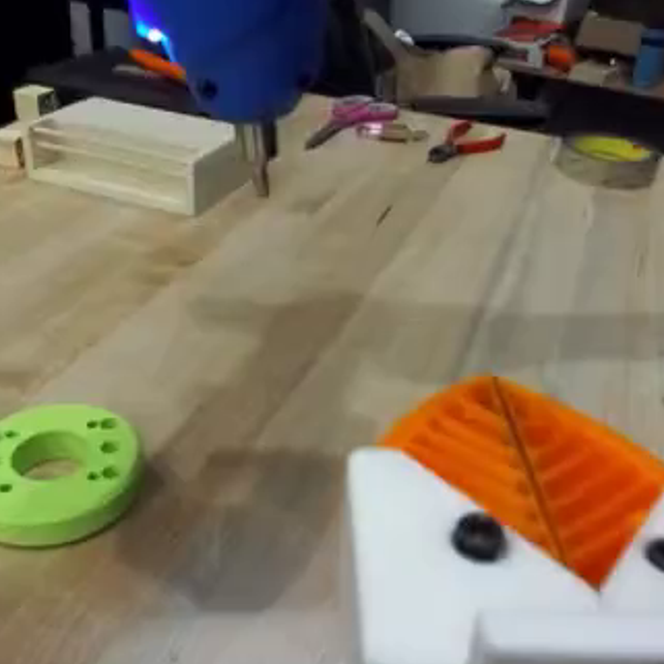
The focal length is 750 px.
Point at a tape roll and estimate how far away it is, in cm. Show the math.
Pixel: (600, 160)
Endpoints: (556, 153), (656, 169)
Size in the image = √((656 - 556)² + (169 - 153)²) = 101 px
Physical size ≈ 10.4 cm
Depth = focal length · physical size / size in the image = 750 · 10.4 / 101 = 77.2 cm
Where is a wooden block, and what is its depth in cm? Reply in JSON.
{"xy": [149, 158], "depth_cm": 67.3}
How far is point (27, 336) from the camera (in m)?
0.498
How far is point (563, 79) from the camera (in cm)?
222.6
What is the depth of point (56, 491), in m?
0.354
